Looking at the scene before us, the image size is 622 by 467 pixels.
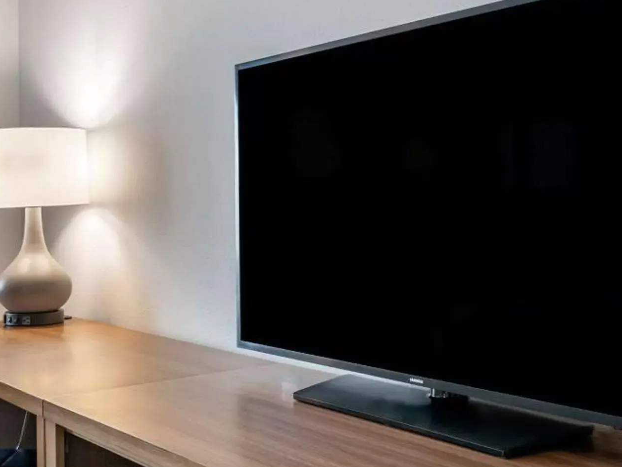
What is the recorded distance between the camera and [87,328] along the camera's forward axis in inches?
106

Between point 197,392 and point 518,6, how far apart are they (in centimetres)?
95

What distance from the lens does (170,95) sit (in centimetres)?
245

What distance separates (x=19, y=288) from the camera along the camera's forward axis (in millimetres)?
2690

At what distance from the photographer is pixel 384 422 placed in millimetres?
1443

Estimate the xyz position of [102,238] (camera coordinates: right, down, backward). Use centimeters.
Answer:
(-69, 2, -280)

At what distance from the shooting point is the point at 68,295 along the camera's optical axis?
2770 mm

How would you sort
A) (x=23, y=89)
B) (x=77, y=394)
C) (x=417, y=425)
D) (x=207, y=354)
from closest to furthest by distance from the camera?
(x=417, y=425)
(x=77, y=394)
(x=207, y=354)
(x=23, y=89)

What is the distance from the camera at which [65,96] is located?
116 inches

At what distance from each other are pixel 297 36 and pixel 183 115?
20.1 inches

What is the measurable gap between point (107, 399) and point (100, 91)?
139 centimetres

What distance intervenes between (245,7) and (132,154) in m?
0.67

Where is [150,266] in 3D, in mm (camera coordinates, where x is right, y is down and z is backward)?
(-483, 99, -2564)

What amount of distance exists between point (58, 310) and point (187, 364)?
90 cm

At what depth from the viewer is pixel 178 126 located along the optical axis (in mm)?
2424

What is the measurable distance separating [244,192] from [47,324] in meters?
1.24

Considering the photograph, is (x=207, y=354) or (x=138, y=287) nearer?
(x=207, y=354)

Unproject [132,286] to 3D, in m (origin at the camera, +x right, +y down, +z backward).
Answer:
(-0.56, 0.16, -2.65)

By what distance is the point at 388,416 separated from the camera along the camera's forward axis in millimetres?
1452

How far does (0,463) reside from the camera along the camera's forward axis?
214 cm

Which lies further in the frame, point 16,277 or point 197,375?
point 16,277

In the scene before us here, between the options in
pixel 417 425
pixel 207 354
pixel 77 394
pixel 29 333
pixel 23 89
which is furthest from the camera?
pixel 23 89

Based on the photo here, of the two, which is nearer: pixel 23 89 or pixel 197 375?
pixel 197 375
